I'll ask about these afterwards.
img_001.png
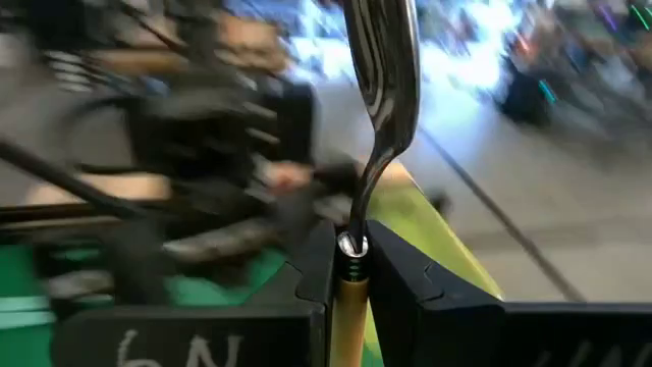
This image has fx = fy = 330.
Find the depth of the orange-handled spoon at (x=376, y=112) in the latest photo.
0.09 metres

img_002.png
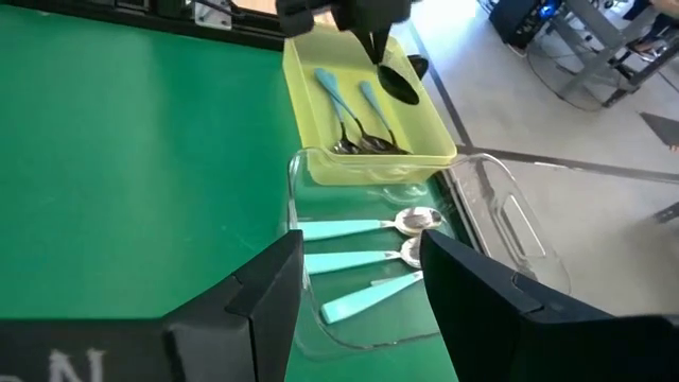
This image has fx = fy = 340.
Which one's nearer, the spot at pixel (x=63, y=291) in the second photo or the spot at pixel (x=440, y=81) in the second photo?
The spot at pixel (x=63, y=291) in the second photo

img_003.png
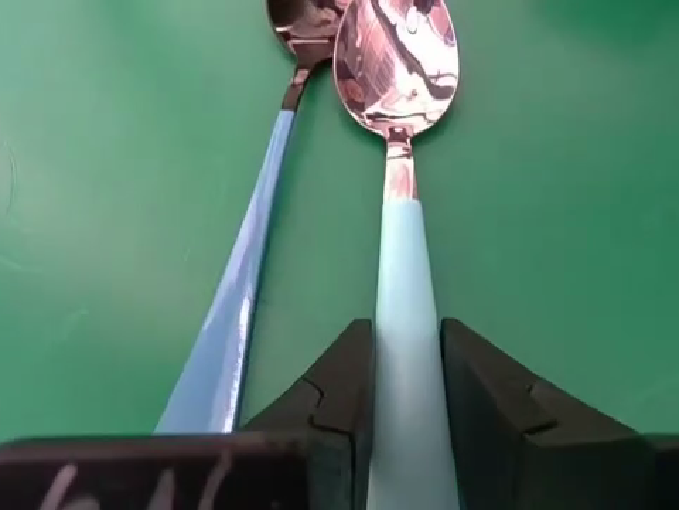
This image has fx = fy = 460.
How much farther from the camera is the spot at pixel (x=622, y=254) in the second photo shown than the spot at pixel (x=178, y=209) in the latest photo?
1.80 metres

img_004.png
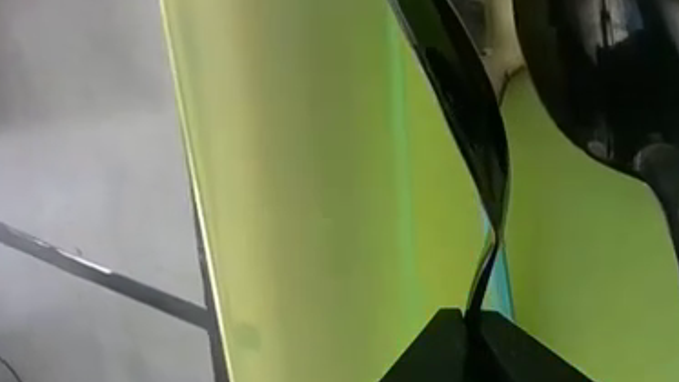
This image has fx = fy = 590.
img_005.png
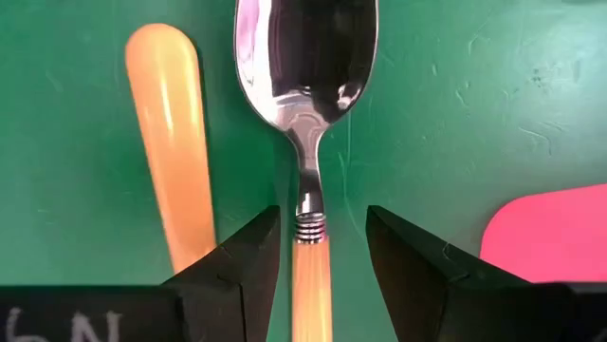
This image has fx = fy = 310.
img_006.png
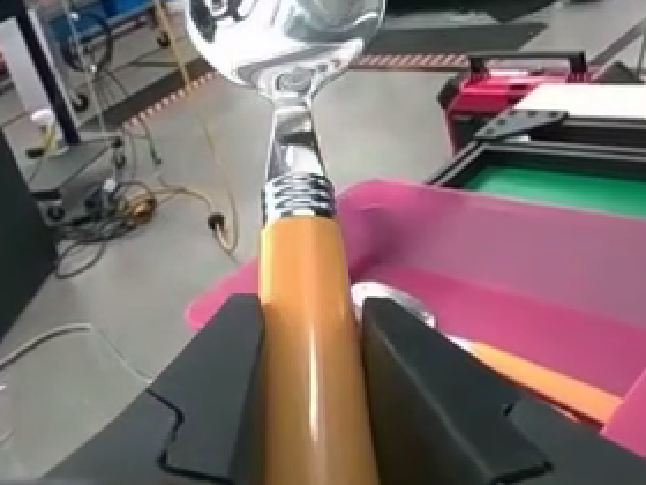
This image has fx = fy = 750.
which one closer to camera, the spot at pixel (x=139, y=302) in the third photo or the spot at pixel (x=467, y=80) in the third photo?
The spot at pixel (x=139, y=302) in the third photo

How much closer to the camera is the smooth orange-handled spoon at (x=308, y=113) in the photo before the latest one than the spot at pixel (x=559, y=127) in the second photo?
2.39 metres

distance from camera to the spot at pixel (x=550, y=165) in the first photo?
2.51 metres

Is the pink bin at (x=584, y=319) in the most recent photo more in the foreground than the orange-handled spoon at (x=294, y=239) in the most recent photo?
No

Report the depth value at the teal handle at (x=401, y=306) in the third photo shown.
0.09 metres

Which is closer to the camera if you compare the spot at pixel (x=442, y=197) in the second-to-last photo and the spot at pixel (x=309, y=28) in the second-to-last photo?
The spot at pixel (x=309, y=28) in the second-to-last photo

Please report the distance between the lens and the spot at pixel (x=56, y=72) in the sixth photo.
3.44 metres

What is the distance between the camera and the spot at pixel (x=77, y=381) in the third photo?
0.10 metres

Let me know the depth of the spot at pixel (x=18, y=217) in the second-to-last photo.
0.11 metres

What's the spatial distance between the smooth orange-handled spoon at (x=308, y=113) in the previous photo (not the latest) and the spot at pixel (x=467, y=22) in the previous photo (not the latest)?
0.07 metres

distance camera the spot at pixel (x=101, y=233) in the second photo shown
0.31 metres

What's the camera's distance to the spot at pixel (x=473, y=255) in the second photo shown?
0.09 metres

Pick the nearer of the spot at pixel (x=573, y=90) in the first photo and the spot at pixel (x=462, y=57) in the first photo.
The spot at pixel (x=573, y=90) in the first photo

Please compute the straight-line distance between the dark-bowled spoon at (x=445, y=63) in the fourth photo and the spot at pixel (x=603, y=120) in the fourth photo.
0.05 metres

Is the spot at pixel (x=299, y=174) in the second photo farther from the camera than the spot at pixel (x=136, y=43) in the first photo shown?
No

